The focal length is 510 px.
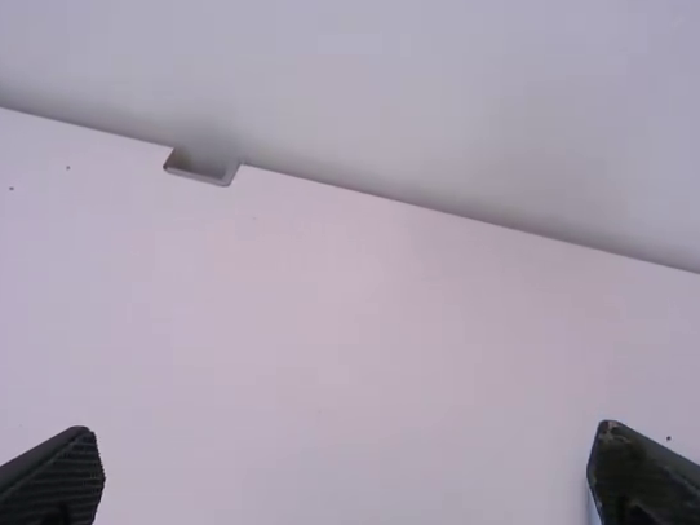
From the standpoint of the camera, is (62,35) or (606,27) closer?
(606,27)

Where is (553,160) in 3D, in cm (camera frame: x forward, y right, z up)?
(42.2, 16.8, 8.4)

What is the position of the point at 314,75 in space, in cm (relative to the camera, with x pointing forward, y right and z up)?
(40.9, -2.9, 15.1)

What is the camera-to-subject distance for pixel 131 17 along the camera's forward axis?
0.404 meters

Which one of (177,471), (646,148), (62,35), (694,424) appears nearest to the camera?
(177,471)

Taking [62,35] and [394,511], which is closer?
[394,511]

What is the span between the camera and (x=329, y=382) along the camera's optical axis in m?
0.358

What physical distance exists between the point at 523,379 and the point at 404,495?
125 millimetres

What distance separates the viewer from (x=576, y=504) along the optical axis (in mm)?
328

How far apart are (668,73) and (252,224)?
326 mm

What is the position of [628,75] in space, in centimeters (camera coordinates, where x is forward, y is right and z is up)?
(35.4, 19.4, 13.0)

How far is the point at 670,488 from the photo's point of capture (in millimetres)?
71

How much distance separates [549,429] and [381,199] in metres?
0.234

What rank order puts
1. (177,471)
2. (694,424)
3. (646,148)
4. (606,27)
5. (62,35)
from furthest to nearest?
(62,35), (646,148), (694,424), (606,27), (177,471)

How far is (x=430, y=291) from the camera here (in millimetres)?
412

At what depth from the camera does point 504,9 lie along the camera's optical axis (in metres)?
0.339

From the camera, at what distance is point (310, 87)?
0.419 metres

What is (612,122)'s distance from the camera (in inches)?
15.13

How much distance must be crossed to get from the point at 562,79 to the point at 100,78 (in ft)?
1.297

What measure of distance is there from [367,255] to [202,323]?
0.144m

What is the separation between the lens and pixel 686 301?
434 millimetres

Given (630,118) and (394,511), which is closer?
(394,511)

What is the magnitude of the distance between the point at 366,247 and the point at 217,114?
185 mm
